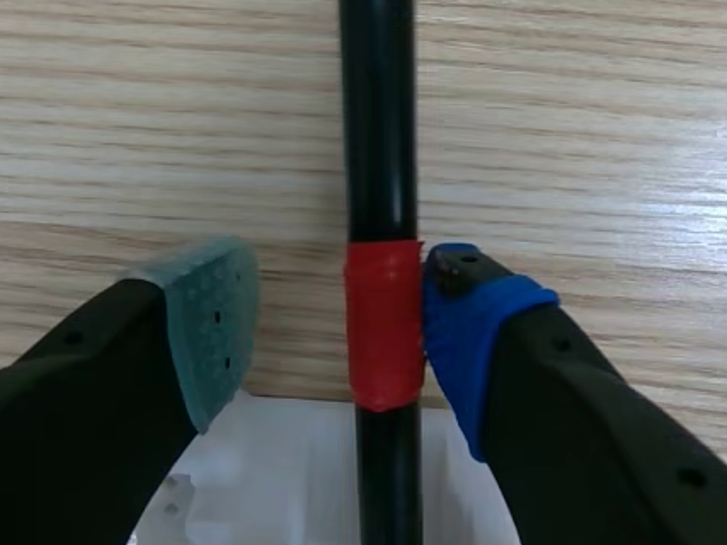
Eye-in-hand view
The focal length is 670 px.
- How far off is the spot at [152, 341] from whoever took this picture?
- 8.3 centimeters
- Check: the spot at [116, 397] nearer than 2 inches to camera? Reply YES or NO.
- NO
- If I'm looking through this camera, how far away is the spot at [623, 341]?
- 14.5 centimeters
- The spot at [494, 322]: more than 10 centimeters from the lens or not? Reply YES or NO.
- NO
